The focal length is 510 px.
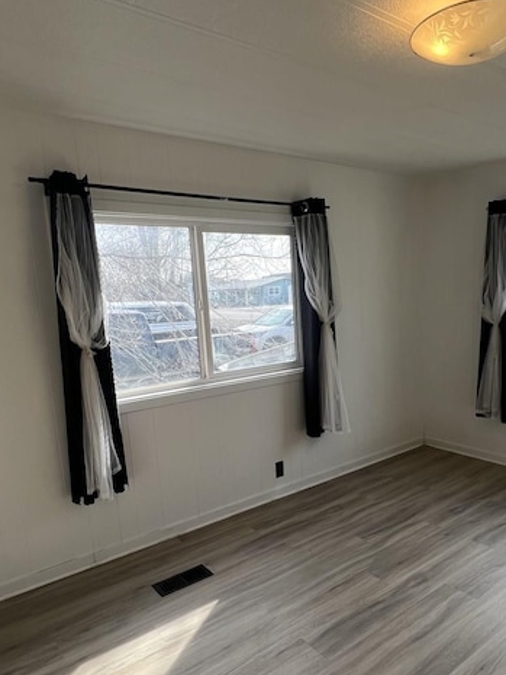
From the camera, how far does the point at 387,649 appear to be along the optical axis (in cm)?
205

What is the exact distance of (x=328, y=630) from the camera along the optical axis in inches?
87.1

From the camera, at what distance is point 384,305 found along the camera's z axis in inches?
173

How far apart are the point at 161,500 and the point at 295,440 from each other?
3.65ft

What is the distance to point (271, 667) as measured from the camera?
2027 millimetres

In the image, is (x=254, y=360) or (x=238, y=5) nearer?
(x=238, y=5)

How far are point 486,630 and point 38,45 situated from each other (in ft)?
9.93

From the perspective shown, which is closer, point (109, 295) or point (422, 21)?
point (422, 21)

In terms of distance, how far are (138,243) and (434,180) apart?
2.75m

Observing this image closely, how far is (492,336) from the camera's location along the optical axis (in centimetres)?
392

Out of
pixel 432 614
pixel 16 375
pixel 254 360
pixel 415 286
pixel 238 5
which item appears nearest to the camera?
pixel 238 5

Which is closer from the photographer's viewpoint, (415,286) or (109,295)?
(109,295)

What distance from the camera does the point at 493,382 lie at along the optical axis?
12.9ft

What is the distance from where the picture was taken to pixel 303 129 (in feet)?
10.2

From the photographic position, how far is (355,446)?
13.9ft

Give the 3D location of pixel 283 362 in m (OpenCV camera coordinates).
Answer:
(0.25, 0.21, 3.81)

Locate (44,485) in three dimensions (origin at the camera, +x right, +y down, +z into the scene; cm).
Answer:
(-113, 83, 288)

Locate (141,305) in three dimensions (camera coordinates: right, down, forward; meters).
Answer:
(-0.65, -0.17, 3.19)

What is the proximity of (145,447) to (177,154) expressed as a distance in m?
1.79

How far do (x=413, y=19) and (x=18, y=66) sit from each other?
1.57 m

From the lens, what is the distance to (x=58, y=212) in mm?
2767

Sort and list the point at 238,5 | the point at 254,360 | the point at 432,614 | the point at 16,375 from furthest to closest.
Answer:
1. the point at 254,360
2. the point at 16,375
3. the point at 432,614
4. the point at 238,5

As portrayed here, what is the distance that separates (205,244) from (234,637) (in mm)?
2298
